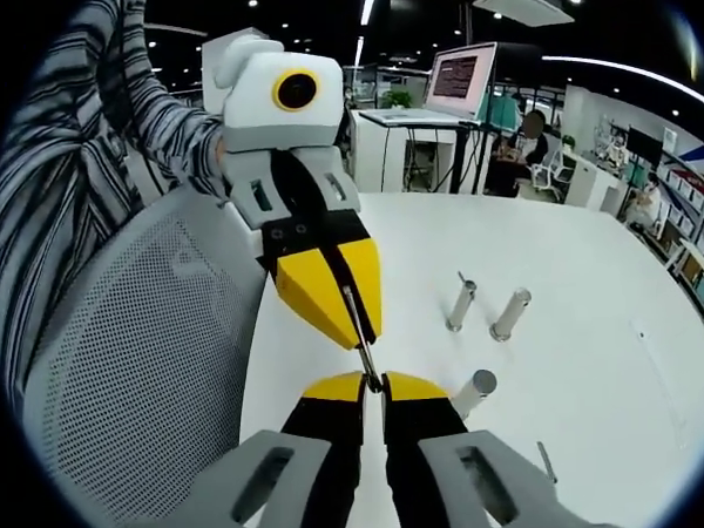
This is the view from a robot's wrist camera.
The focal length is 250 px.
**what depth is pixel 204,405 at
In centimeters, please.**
About 17.7 centimeters

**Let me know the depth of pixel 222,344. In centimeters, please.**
About 23.1 centimeters

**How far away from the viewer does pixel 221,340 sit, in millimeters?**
About 232 millimeters

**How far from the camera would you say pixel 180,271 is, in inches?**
About 8.3 inches

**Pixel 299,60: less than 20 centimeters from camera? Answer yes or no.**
Yes

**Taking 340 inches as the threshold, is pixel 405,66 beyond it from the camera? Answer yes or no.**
No

